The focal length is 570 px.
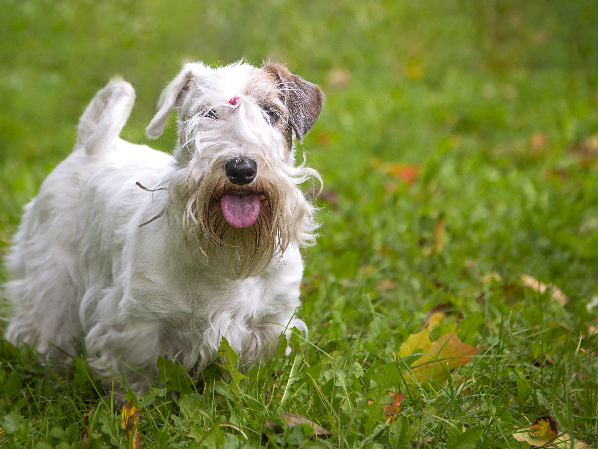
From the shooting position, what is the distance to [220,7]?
322 inches

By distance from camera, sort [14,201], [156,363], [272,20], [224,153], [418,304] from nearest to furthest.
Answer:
1. [224,153]
2. [156,363]
3. [418,304]
4. [14,201]
5. [272,20]

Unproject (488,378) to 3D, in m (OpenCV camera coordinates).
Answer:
(0.87, 0.71, 2.57)

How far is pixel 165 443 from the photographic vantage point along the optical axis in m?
2.16

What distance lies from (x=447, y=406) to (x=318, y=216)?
1298 millimetres

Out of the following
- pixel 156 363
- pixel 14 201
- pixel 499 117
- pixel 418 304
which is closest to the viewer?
pixel 156 363

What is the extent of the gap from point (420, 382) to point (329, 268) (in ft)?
4.40

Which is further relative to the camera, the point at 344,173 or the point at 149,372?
the point at 344,173

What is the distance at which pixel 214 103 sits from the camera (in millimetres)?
2326

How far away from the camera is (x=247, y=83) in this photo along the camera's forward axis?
2396 mm

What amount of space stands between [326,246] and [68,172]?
1822mm

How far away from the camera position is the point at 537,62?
31.5 feet

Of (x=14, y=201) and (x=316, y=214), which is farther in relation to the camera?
(x=14, y=201)

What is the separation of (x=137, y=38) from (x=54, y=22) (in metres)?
1.43

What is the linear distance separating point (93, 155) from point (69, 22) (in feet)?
18.6

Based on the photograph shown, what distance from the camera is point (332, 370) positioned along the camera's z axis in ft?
8.10

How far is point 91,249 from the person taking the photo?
297 cm

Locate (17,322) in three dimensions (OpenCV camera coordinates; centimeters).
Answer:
(-150, 52, 310)

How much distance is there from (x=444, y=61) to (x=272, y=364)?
7788 millimetres

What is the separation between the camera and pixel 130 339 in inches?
98.7

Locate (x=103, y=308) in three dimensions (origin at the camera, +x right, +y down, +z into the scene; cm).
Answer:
(-90, 39, 267)

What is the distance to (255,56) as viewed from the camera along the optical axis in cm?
757

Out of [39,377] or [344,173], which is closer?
[39,377]
